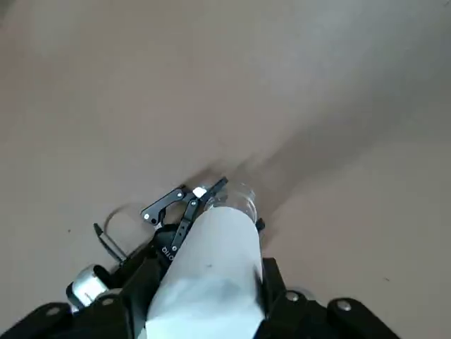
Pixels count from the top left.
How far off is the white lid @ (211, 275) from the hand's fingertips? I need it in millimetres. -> 39 millimetres.
